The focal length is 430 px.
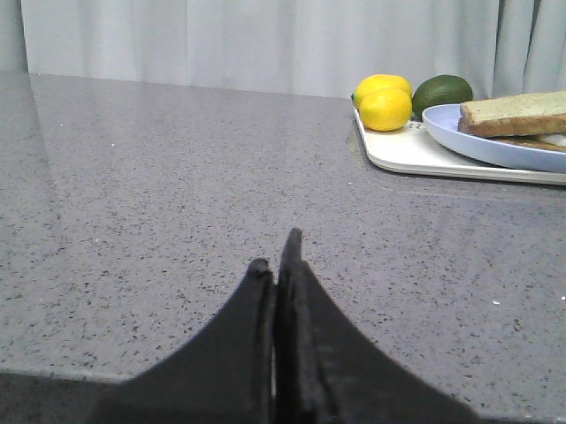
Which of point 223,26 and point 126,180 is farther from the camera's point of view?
point 223,26

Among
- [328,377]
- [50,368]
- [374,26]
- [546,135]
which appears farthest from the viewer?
[374,26]

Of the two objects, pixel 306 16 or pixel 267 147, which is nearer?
pixel 267 147

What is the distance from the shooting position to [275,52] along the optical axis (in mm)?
748

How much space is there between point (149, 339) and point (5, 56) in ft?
2.551

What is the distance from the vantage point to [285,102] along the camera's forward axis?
717 mm

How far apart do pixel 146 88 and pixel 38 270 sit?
1.753ft

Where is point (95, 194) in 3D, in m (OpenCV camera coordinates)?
(-0.153, 0.002, 0.355)

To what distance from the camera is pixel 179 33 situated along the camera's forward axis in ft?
2.426

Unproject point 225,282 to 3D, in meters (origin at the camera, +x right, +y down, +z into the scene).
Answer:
(-0.035, 0.053, 0.257)

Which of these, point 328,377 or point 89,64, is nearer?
point 328,377

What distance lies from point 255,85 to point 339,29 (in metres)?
0.171

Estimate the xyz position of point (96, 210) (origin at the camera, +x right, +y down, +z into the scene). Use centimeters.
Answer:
(-14.1, 1.4, 32.9)

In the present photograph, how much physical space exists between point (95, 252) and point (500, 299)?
25.0 centimetres

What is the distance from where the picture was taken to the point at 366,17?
2.353ft

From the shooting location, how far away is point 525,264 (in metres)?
0.295

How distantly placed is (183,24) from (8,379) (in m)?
0.657

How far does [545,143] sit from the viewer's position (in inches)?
18.03

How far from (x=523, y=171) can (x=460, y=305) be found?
233 millimetres

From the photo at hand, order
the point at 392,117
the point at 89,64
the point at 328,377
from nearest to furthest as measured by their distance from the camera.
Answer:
the point at 328,377 → the point at 392,117 → the point at 89,64

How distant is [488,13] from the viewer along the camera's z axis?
68.8 cm

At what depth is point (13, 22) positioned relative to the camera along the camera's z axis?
0.752 meters

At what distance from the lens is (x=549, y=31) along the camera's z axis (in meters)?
0.700
